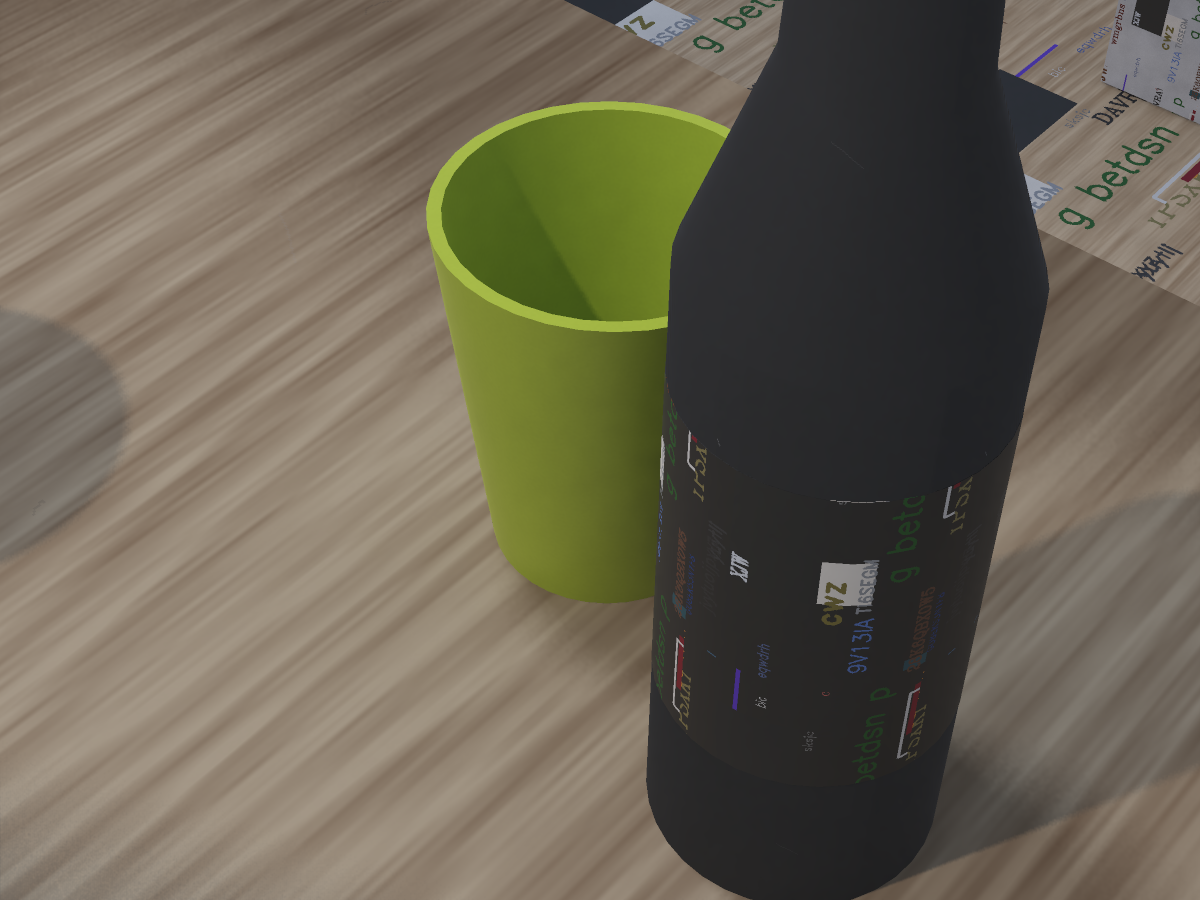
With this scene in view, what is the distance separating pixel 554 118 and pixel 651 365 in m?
0.071

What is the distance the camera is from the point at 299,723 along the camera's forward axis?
42.7cm

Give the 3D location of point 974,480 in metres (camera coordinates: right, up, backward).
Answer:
(0.060, -0.005, -0.322)

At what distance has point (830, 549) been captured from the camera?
0.324 metres

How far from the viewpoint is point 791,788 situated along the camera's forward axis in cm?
37.0

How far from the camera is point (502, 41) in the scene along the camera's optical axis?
61.1 cm

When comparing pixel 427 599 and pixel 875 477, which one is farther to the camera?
pixel 427 599

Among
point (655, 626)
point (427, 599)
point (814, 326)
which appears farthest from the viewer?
point (427, 599)

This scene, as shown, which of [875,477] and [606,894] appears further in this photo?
[606,894]

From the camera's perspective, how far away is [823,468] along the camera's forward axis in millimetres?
311

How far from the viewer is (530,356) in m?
0.391

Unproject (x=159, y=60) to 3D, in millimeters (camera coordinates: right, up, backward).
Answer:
(-132, 116, -602)

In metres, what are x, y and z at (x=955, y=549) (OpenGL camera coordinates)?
(0.059, -0.016, -0.332)

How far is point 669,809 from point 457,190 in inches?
5.26

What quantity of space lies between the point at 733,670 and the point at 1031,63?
1.591m

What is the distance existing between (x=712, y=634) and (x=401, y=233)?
226mm

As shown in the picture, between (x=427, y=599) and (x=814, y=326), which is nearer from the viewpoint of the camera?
(x=814, y=326)

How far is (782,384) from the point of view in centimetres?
30.3

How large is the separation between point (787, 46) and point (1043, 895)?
0.636 feet

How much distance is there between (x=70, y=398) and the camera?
1.632ft

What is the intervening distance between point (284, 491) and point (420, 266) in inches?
3.45

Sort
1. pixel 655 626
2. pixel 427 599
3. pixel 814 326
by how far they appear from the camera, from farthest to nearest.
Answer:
1. pixel 427 599
2. pixel 655 626
3. pixel 814 326

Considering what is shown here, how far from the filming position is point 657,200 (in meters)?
0.443
